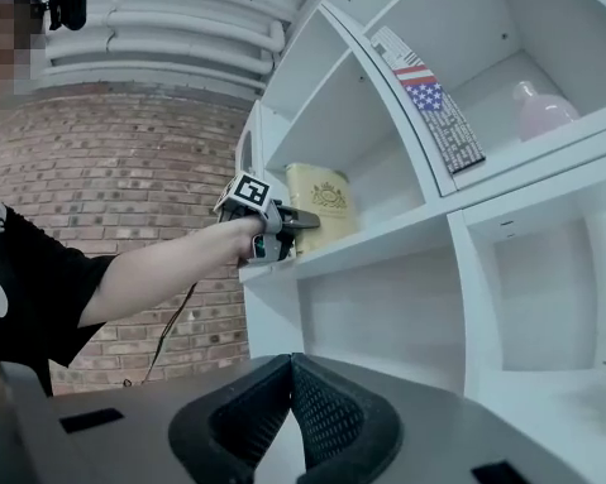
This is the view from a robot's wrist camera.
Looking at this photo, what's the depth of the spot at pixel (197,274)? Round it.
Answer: 0.27 meters.
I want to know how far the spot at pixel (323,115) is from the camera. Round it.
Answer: 0.40 meters.
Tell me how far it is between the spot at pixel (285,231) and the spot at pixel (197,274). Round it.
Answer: 0.18 meters.
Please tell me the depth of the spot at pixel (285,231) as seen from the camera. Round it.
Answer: 0.38 meters.
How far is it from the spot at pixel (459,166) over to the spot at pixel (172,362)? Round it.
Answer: 0.96 meters.
